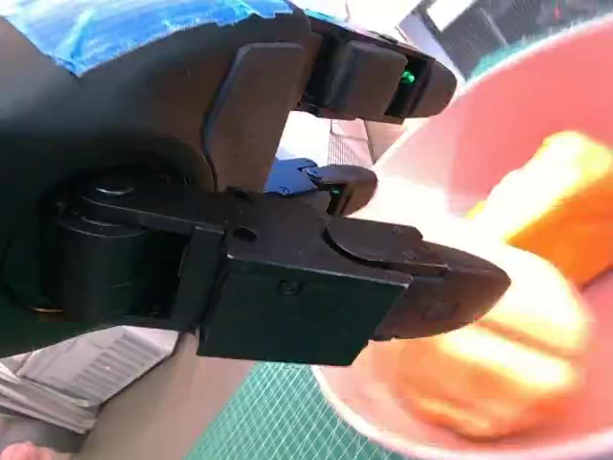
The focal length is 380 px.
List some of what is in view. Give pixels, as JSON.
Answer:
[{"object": "bowl", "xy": [536, 126]}]

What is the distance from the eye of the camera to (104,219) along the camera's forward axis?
5.4cm
